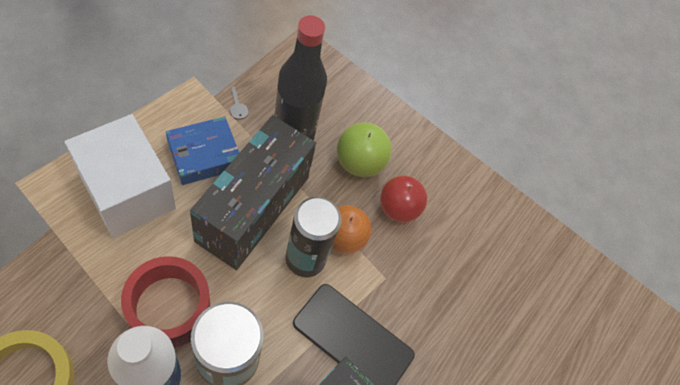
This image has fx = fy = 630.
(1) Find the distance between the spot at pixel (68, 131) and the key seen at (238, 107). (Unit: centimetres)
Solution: 82.8 centimeters
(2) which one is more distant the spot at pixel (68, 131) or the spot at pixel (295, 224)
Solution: The spot at pixel (68, 131)
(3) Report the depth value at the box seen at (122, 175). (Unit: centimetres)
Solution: 73.8 centimeters
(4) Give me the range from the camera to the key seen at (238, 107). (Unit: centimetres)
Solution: 90.0 centimeters
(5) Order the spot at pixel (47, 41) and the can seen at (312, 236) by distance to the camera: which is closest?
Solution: The can seen at (312, 236)
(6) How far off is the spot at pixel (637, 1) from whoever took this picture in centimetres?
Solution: 207.0 centimeters
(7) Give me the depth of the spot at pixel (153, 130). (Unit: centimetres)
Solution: 86.5 centimeters
